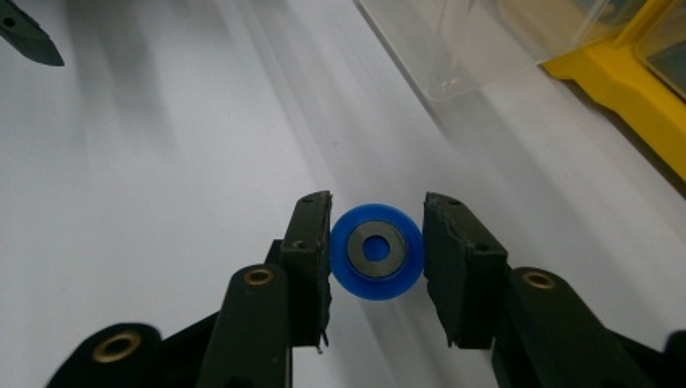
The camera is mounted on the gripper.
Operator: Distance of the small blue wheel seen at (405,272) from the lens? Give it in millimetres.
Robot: Its depth is about 84 mm.
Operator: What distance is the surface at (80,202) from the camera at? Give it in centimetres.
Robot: It's roughly 15.7 cm from the lens.
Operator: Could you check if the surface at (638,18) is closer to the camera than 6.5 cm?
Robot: no
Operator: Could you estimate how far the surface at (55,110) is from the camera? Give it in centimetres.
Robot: I'd estimate 18.1 cm.
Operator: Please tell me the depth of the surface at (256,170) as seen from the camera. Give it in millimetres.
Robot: 161 mm or so.
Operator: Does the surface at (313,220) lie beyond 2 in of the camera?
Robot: yes
